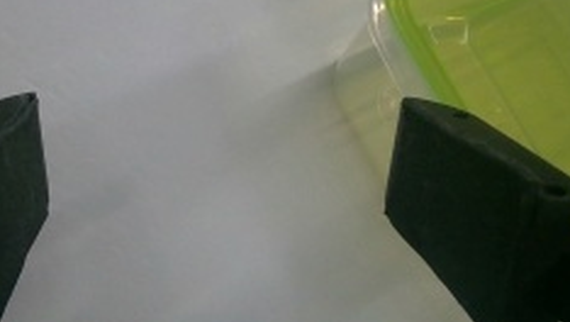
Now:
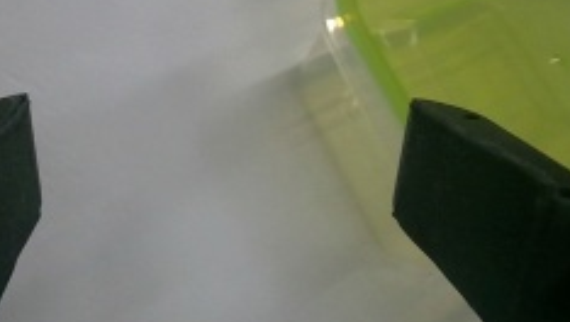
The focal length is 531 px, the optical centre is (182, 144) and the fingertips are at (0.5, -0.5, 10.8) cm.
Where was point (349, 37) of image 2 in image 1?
[394, 32]
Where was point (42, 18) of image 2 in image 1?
[54, 11]
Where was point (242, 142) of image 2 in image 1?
[273, 145]
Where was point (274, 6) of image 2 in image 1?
out of view
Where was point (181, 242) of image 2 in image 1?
[203, 246]
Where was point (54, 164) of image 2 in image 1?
[68, 161]
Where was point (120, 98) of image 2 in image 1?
[139, 96]
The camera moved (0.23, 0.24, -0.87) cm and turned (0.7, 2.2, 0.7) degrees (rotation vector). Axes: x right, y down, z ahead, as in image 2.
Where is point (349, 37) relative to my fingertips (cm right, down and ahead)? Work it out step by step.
In image 1: (394, 32)
Lens distortion: small
Without the rotation = (394, 32) rotated by (-0.7, -2.2, -0.7) degrees = (369, 38)
Shift in x = 369 − 349 = 20 px
Pixels from centre = 369 − 182 = 187 px
Depth = (focal length × move right − pixels from centre × move ahead) / shift = (531 × 0.23 − 187 × (-0.87)) / 20 = (122.13 − (-162.69)) / 20 = 284.82 / 20 = 14.2 cm
Right of the camera = (x − centre x) × depth / focal length = (349 − 182) × 14.2 / 531 = 4.5 cm
Down from the camera = (y − centre y) × depth / focal length = (37 − 144) × 14.2 / 531 = -2.9 cm
From the fingertips = (right, down, depth) − fingertips = (4.5, -2.9, 14.2) − (0.5, -0.5, 10.8) = (4.0, -2.4, 3.4) cm
Between the fingers? no
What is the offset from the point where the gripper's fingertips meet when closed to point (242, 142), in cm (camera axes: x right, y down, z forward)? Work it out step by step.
In image 1: (273, 145)
Lens distortion: small
Without the rotation = (273, 145) rotated by (-0.7, -2.2, -0.7) degrees = (252, 150)
Shift in x = 252 − 242 = 10 px
Pixels from centre = 252 − 182 = 70 px
Depth = (focal length × move right − pixels from centre × move ahead) / shift = (531 × 0.23 − 70 × (-0.87)) / 10 = (122.13 − (-60.9)) / 10 = 183.03 / 10 = 18.3 cm
Right of the camera = (x − centre x) × depth / focal length = (242 − 182) × 18.3 / 531 = 2.1 cm
Down from the camera = (y − centre y) × depth / focal length = (142 − 144) × 18.3 / 531 = -0.1 cm
From the fingertips = (right, down, depth) − fingertips = (2.1, -0.1, 18.3) − (0.5, -0.5, 10.8) = (1.6, 0.4, 7.5) cm
Between the fingers? no
